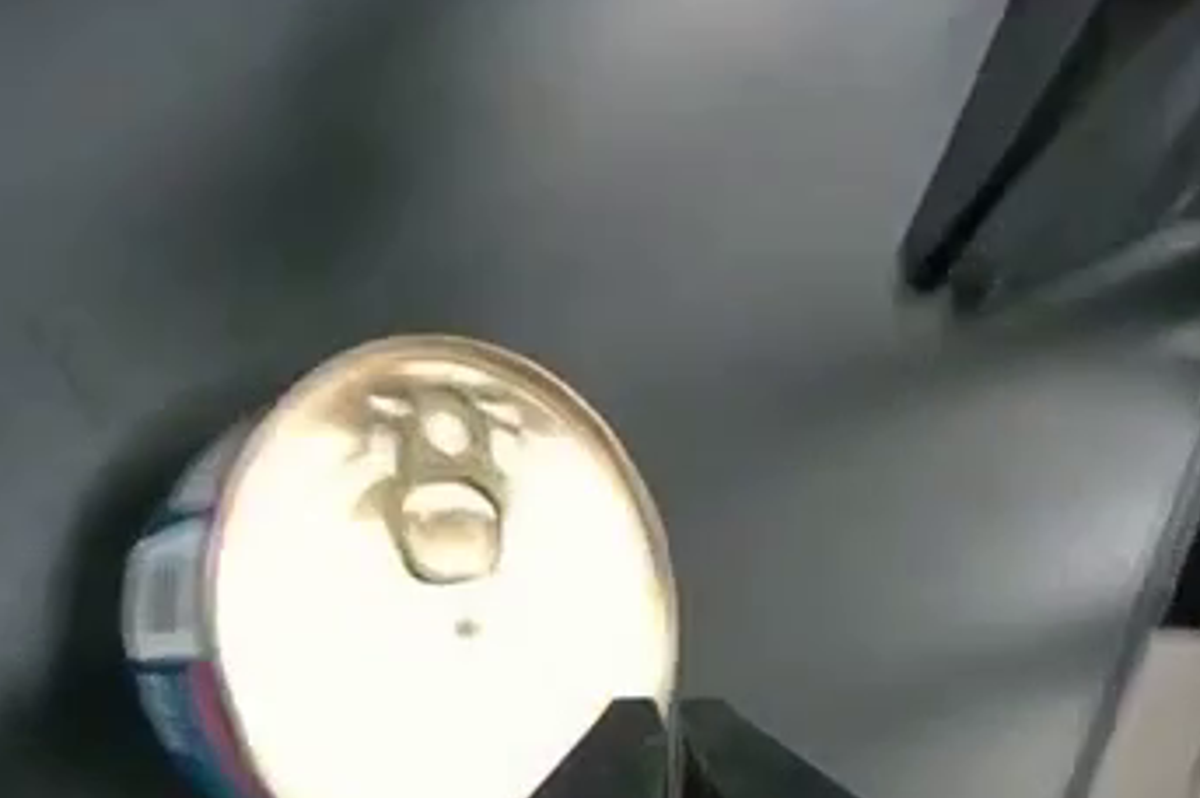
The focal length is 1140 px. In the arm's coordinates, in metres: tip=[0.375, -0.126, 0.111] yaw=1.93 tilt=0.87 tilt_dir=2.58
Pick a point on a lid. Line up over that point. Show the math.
Lid: at (435, 589)
Spot straight below the gripper: (342, 733)
Gap right in the picture ≈ 0.015 m
Gap up in the picture ≈ 0.020 m
Picture right, in the arm's axes = (cos(yaw), sin(yaw)) = (cos(1.93), sin(1.93)) = (-0.352, 0.936)
Picture up, in the arm's axes = (-sin(yaw), cos(yaw)) = (-0.936, -0.352)
Move = gap right * picture right + gap up * picture up = 0.015 * (-0.352, 0.936) + 0.020 * (-0.936, -0.352) = (-0.024, 0.007) m
Goal = tip + move = (0.375, -0.126) + (-0.024, 0.007) = (0.351, -0.119) m
Distance to move = sqrt((-0.024)^2 + 0.007^2) = 0.025 m
Lined up before the move (within 0.02 m)? 0.025 >= 0.02, so no
